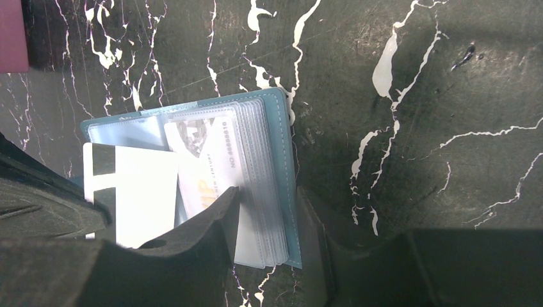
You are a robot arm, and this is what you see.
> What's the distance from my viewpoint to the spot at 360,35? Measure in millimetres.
123 millimetres
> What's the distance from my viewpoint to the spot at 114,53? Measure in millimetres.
188 millimetres
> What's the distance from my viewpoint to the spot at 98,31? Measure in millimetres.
189 millimetres
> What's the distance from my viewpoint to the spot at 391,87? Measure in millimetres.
123 millimetres
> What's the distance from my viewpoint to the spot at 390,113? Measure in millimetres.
127 millimetres
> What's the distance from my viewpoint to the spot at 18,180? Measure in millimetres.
151 millimetres
